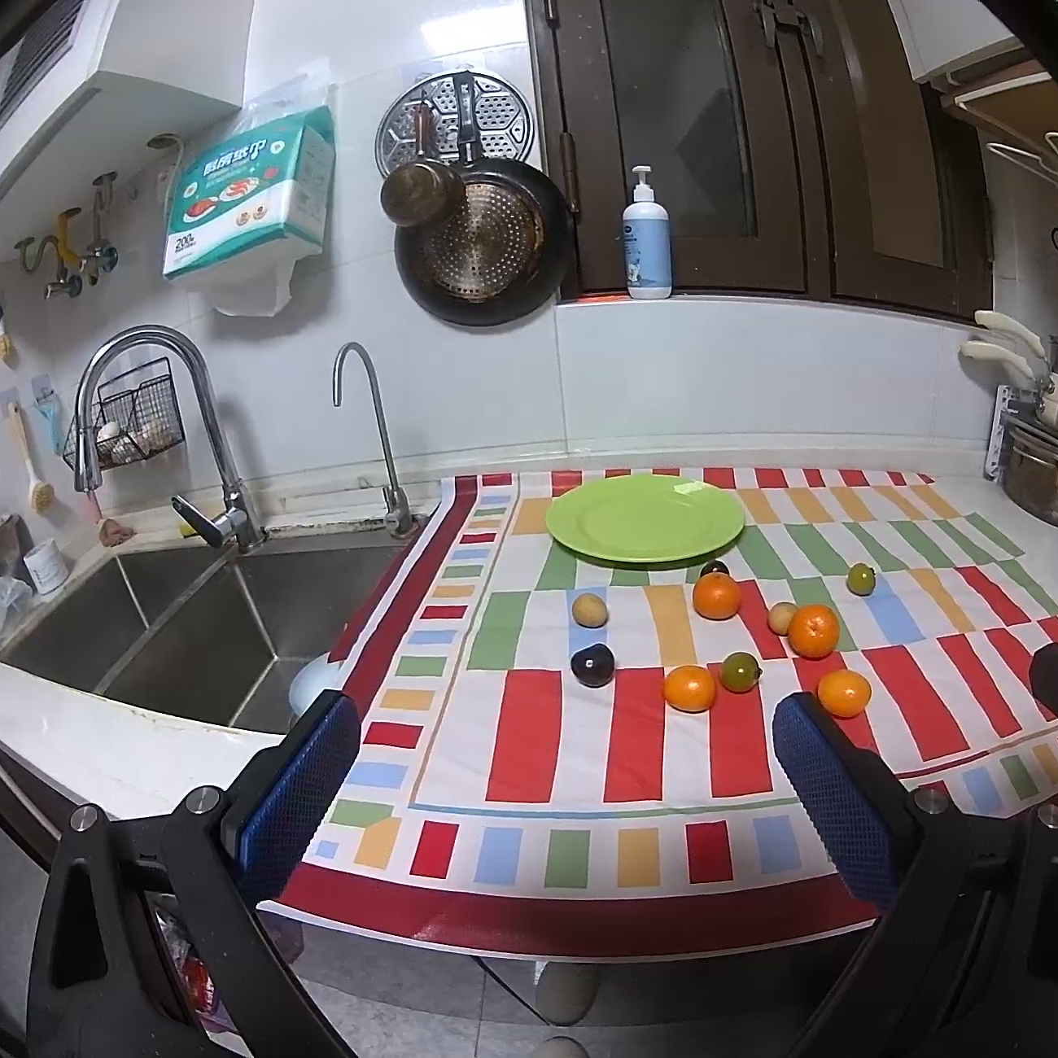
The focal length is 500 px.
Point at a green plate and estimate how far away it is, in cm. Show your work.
Pixel: (633, 516)
Edge pixels: (547, 518), (743, 518)
Apparent size = 743 - 547 = 196 px
Physical size ≈ 21.5 cm
Depth = focal length * physical size / apparent size = 500 * 21.5 / 196 = 54.8 cm
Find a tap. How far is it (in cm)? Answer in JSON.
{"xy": [239, 523], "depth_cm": 61.8}
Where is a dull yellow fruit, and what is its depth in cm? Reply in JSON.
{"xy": [777, 618], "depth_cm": 36.4}
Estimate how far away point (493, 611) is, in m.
0.436
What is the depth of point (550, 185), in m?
0.481
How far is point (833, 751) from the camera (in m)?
0.080
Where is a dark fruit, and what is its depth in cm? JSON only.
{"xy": [592, 666], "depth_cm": 33.6}
